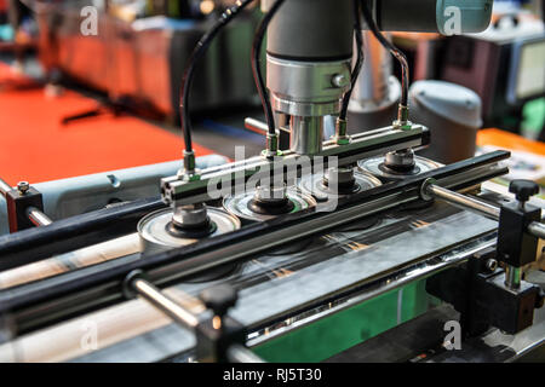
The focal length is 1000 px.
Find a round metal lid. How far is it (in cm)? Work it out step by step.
Pixel: (170, 241)
Edges: (139, 234), (239, 220)
Span in the image = √((239 − 139)² + (234 − 220)²) = 101 px
Real span ≈ 8.6 cm
Depth = focal length × real span ÷ span in the image = 1000 × 8.6 ÷ 101 = 85.1 cm
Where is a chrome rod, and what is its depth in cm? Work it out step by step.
Pixel: (464, 201)
Edges: (426, 188), (499, 213)
Span in the image = √((499 − 426)² + (213 − 188)²) = 77 px
Real span ≈ 6.8 cm
Depth = focal length × real span ÷ span in the image = 1000 × 6.8 ÷ 77 = 88.3 cm
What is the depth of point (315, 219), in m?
0.86
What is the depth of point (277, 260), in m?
0.86
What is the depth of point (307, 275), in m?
0.84
